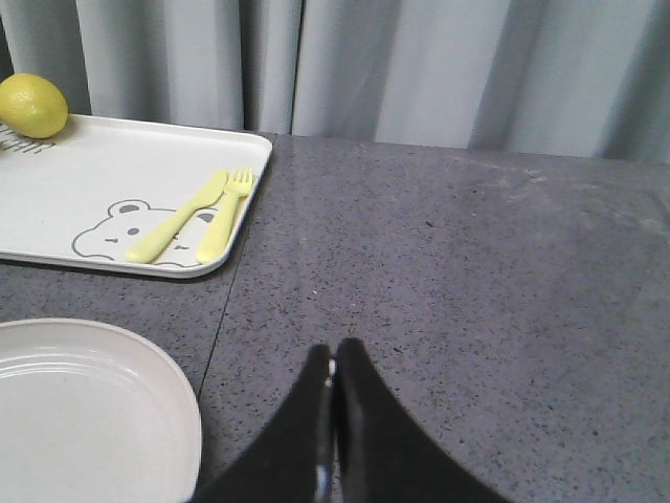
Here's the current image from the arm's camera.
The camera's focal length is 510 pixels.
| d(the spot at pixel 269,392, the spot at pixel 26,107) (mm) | 420 |
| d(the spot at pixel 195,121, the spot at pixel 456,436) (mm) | 511 |
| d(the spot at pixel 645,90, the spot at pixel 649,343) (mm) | 396 |
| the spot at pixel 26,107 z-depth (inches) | 21.1 |
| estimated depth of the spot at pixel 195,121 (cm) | 66.1 |
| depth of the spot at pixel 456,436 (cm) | 30.1 |
